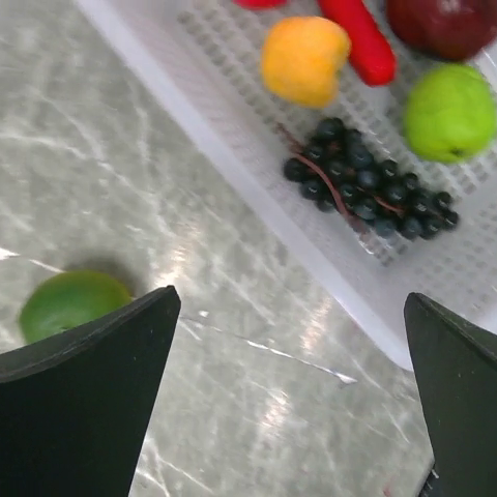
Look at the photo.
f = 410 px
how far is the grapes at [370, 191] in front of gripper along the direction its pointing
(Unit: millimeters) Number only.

146

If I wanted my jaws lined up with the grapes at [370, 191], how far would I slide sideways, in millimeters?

52 right

